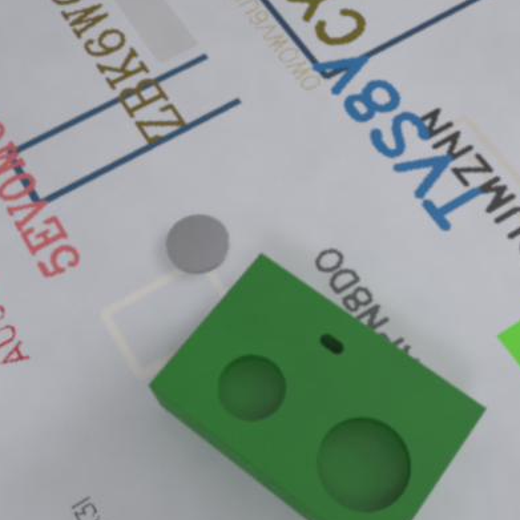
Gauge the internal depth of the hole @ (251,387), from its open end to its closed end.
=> 0.6cm
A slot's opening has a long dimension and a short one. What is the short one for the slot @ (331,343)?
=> 0.4cm
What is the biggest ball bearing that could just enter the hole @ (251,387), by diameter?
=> 2.0cm
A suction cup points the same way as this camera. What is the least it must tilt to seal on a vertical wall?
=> 65°
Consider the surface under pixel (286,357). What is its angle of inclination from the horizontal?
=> 0°
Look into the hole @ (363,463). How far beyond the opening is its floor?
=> 0.6cm
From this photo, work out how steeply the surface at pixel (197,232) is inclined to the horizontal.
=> 0°
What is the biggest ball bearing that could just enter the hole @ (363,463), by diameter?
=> 2.7cm
